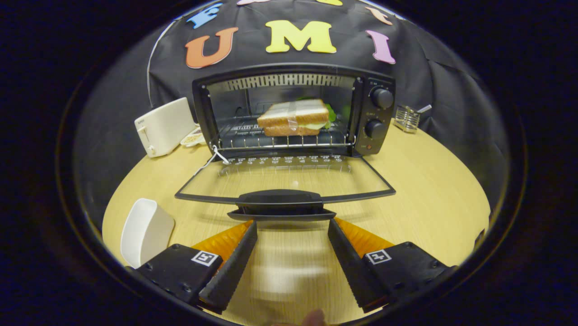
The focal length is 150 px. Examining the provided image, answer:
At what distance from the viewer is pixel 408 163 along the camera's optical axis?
0.268 metres

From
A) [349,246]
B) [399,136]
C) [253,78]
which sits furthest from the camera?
[399,136]

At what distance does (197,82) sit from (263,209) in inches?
9.39

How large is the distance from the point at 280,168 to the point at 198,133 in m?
0.386

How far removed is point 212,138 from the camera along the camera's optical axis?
0.781 ft

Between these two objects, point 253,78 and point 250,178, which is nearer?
point 253,78

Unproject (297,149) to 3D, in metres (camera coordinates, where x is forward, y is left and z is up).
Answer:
(0.258, -0.008, 0.039)

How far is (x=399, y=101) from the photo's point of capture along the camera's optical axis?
622 mm

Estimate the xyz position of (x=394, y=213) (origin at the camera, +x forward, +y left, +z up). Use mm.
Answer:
(172, -149, -75)

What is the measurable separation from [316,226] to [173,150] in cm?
49.5

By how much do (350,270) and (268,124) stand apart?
8.06 inches

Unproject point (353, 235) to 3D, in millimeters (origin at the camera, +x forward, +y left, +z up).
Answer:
(103, -50, -63)

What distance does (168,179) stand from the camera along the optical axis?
0.243 m

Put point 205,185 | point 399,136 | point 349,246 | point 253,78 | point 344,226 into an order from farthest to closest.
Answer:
point 399,136 → point 205,185 → point 253,78 → point 344,226 → point 349,246

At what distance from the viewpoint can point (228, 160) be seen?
249mm

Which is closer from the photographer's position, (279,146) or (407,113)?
(279,146)

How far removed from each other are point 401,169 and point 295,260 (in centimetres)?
28.5

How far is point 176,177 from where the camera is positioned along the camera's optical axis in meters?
0.248

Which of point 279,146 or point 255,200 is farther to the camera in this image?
point 279,146

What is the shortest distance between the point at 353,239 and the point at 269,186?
16.2 centimetres

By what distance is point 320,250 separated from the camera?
5.42 inches

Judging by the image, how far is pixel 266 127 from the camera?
195mm

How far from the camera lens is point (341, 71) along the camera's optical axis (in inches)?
6.23
